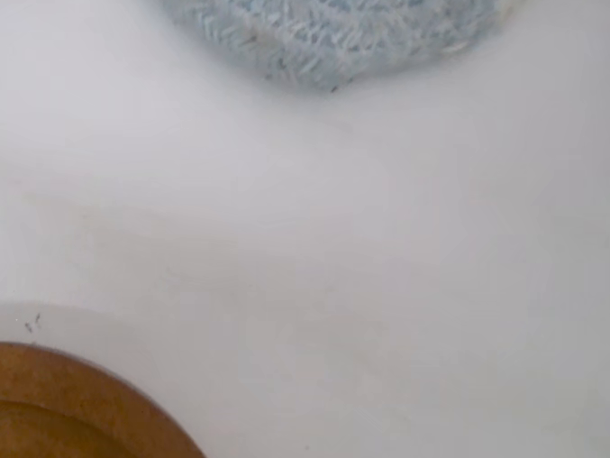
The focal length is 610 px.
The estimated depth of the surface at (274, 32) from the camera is 13.1 centimeters.
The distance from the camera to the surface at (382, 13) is 13.9 centimeters.
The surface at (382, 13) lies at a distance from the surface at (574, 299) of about 6.9 centimeters.
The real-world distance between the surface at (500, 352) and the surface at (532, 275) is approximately 1.7 centimeters.
